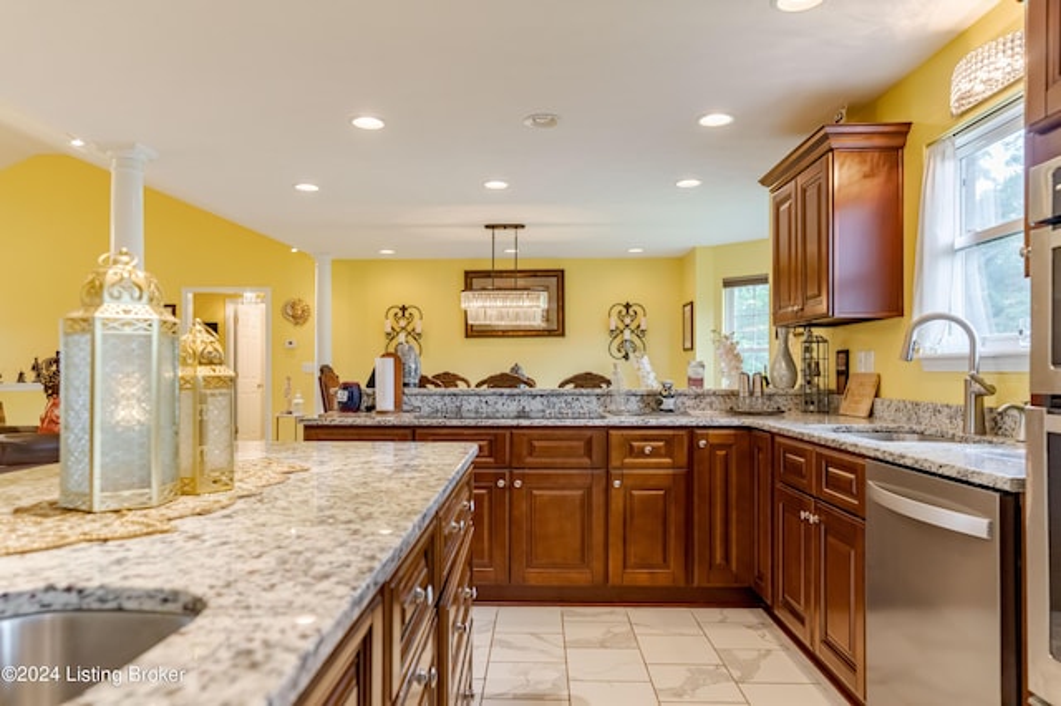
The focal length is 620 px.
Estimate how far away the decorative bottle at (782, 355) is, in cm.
344.1
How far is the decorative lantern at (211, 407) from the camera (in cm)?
119.0
